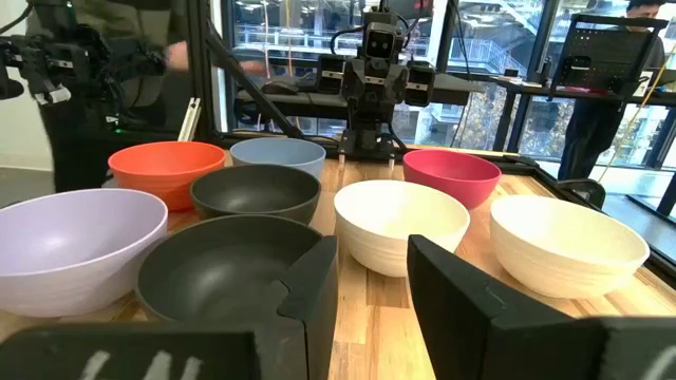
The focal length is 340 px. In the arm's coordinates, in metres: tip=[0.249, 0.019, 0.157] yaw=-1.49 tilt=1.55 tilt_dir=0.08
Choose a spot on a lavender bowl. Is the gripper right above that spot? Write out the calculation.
Lavender bowl: at (76, 233)
Spot straight below the gripper: below the image
Error right in the image ≈ -0.271 m
Error up in the image ≈ 0.205 m
Image right, in the arm's axes = (cos(yaw), sin(yaw)) = (cos(-1.49), sin(-1.49)) = (0.081, -0.997)
Image up, in the arm's axes = (-sin(yaw), cos(yaw)) = (0.997, 0.081)
Move = error right × image right + error up × image up = -0.271 × (0.081, -0.997) + 0.205 × (0.997, 0.081) = (0.182, 0.287) m
Goal = tip + move = (0.249, 0.019) + (0.182, 0.287) = (0.431, 0.306) m
Length of the move = √(0.182² + 0.287²) = 0.340 m
Lined up (within 0.02 m)? 0.340 ≥ 0.02, so no
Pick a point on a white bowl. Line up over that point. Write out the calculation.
White bowl: at (388, 210)
Spot straight below the gripper: below the image
Error right in the image ≈ 0.055 m
Error up in the image ≈ 0.304 m
Image right, in the arm's axes = (cos(yaw), sin(yaw)) = (cos(-1.49), sin(-1.49)) = (0.081, -0.997)
Image up, in the arm's axes = (-sin(yaw), cos(yaw)) = (0.997, 0.081)
Move = error right × image right + error up × image up = 0.055 × (0.081, -0.997) + 0.304 × (0.997, 0.081) = (0.308, -0.030) m
Goal = tip + move = (0.249, 0.019) + (0.308, -0.030) = (0.557, -0.011) m
Length of the move = √(0.308² + (-0.030)²) = 0.309 m
Lined up to begin with (within 0.02 m)? 0.309 ≥ 0.02, so no
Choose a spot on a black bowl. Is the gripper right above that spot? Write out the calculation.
Black bowl: at (276, 190)
Spot straight below the gripper: below the image
Error right in the image ≈ -0.094 m
Error up in the image ≈ 0.338 m
Image right, in the arm's axes = (cos(yaw), sin(yaw)) = (cos(-1.49), sin(-1.49)) = (0.081, -0.997)
Image up, in the arm's axes = (-sin(yaw), cos(yaw)) = (0.997, 0.081)
Move = error right × image right + error up × image up = -0.094 × (0.081, -0.997) + 0.338 × (0.997, 0.081) = (0.329, 0.121) m
Goal = tip + move = (0.249, 0.019) + (0.329, 0.121) = (0.578, 0.140) m
Length of the move = √(0.329² + 0.121²) = 0.351 m
Lined up (within 0.02 m)? 0.351 ≥ 0.02, so no
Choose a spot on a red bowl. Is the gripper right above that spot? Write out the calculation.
Red bowl: at (470, 188)
Spot straight below the gripper: below the image
Error right in the image ≈ 0.173 m
Error up in the image ≈ 0.352 m
Image right, in the arm's axes = (cos(yaw), sin(yaw)) = (cos(-1.49), sin(-1.49)) = (0.081, -0.997)
Image up, in the arm's axes = (-sin(yaw), cos(yaw)) = (0.997, 0.081)
Move = error right × image right + error up × image up = 0.173 × (0.081, -0.997) + 0.352 × (0.997, 0.081) = (0.365, -0.144) m
Goal = tip + move = (0.249, 0.019) + (0.365, -0.144) = (0.614, -0.125) m
Length of the move = √(0.365² + (-0.144)²) = 0.392 m
Lined up (within 0.02 m)? 0.392 ≥ 0.02, so no
